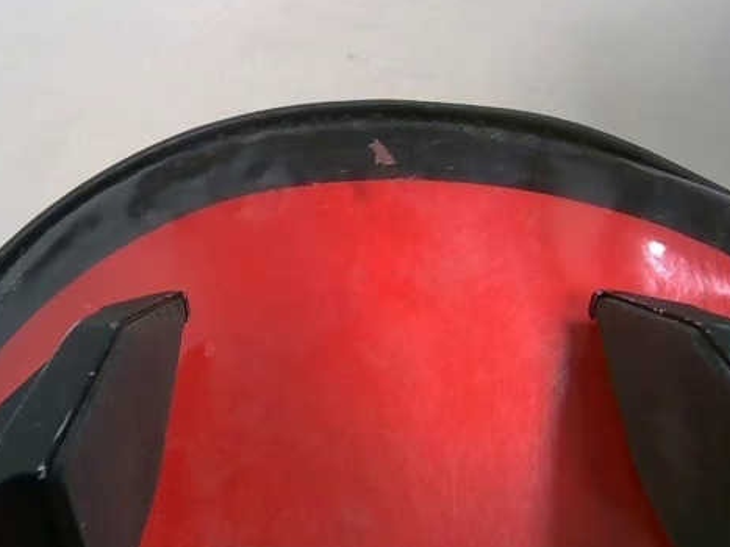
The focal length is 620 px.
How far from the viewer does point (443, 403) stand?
4.06 inches

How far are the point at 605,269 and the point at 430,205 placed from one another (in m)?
0.035

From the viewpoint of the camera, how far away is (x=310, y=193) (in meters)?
0.127

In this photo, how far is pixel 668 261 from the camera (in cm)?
11.4

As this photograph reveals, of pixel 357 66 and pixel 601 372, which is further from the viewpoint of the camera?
pixel 357 66

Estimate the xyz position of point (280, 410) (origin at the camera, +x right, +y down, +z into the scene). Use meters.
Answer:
(-0.014, 0.023, 0.104)

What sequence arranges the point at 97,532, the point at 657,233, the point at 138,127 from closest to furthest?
the point at 97,532 < the point at 657,233 < the point at 138,127

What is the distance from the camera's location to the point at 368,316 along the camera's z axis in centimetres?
11.2

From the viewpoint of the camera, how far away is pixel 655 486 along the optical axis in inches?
3.43

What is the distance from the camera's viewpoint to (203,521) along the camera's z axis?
0.314 ft

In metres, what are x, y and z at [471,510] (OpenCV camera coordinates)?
(0.016, 0.036, 0.095)

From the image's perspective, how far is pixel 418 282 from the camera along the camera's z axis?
0.115 meters

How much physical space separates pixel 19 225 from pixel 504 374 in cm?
11.8

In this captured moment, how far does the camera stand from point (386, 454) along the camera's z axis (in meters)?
0.100

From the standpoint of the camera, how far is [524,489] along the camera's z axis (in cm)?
9.5

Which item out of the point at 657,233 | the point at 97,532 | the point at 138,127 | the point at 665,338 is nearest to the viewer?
the point at 97,532

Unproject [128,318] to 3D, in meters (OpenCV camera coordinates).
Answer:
(-0.032, 0.006, 0.083)

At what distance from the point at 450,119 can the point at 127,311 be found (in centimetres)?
7.7

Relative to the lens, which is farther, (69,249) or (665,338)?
(69,249)

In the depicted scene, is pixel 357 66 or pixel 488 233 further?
pixel 357 66

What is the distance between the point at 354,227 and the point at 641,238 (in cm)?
5.4

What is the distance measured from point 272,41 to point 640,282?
119 millimetres
